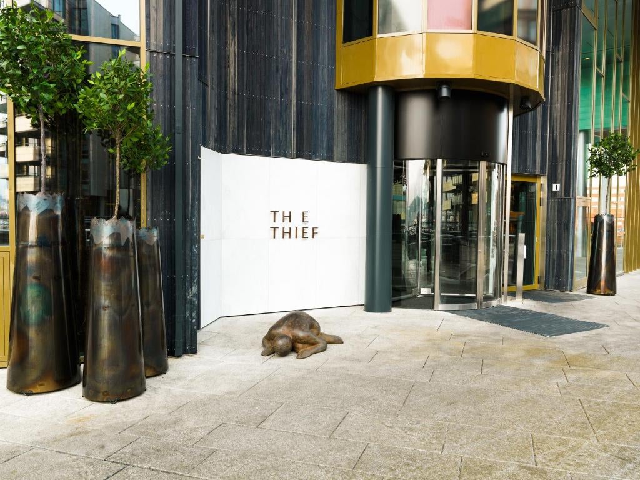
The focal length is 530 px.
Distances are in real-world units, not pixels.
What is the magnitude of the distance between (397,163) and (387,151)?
334 millimetres

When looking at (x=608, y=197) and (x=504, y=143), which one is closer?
(x=504, y=143)

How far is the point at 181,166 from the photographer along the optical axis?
6.13 metres

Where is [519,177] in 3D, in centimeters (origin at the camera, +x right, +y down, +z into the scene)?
(456, -142, 1212)

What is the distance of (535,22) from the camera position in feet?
30.7

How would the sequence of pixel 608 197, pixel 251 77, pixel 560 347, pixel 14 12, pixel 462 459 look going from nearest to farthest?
pixel 462 459 → pixel 14 12 → pixel 560 347 → pixel 251 77 → pixel 608 197

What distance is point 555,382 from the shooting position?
5387mm

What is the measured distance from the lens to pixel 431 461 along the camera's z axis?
359cm

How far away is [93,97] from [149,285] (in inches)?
75.8

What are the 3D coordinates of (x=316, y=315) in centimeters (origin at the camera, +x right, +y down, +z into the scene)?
(-6, 126, 887)

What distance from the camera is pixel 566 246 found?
12.3 metres

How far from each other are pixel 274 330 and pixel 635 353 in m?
4.52

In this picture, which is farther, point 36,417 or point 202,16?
point 202,16

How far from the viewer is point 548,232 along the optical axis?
1250 centimetres

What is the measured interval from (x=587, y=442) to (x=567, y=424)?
14.4 inches

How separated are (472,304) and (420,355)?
3612 mm

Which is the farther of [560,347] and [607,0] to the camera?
[607,0]

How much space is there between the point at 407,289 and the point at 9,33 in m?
7.23

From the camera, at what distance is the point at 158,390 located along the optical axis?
4.98m

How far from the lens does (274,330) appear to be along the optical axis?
252 inches

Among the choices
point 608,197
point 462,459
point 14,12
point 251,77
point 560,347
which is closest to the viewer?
point 462,459

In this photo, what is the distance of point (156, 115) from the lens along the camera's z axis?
20.0 ft

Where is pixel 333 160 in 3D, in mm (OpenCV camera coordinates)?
(239, -1408, 9430)
